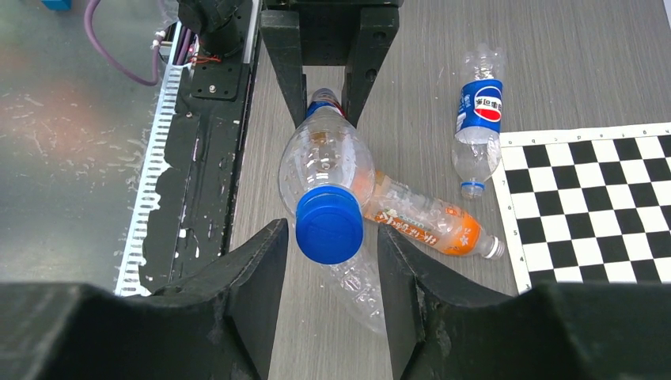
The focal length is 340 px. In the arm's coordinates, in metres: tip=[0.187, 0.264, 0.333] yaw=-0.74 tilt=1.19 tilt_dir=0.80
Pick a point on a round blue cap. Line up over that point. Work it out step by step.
Round blue cap: at (329, 218)
Where the gripper would land: (330, 229)
Error right in the image ≈ -0.001 m
Error up in the image ≈ 0.003 m
Image right, in the arm's axes = (cos(yaw), sin(yaw)) = (cos(-0.74), sin(-0.74)) = (0.738, -0.674)
Image up, in the arm's axes = (-sin(yaw), cos(yaw)) = (0.674, 0.738)
Move = error right · image right + error up · image up = -0.001 · (0.738, -0.674) + 0.003 · (0.674, 0.738) = (0.001, 0.003) m
Target = tip + move = (0.187, 0.264) + (0.001, 0.003) = (0.188, 0.267) m
Distance to move = √(0.001² + 0.003²) = 0.003 m
Lined up to begin with (within 0.02 m)? 0.003 < 0.02, so yes
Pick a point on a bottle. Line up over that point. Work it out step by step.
Bottle: at (476, 144)
Where the gripper would land: (330, 229)
Error right in the image ≈ 0.209 m
Error up in the image ≈ 0.170 m
Image right, in the arm's axes = (cos(yaw), sin(yaw)) = (cos(-0.74), sin(-0.74)) = (0.738, -0.674)
Image up, in the arm's axes = (-sin(yaw), cos(yaw)) = (0.674, 0.738)
Move = error right · image right + error up · image up = 0.209 · (0.738, -0.674) + 0.170 · (0.674, 0.738) = (0.269, -0.015) m
Target = tip + move = (0.187, 0.264) + (0.269, -0.015) = (0.456, 0.249) m
Distance to move = √(0.269² + (-0.015)²) = 0.269 m
Lined up to begin with (within 0.02 m)? 0.269 ≥ 0.02, so no
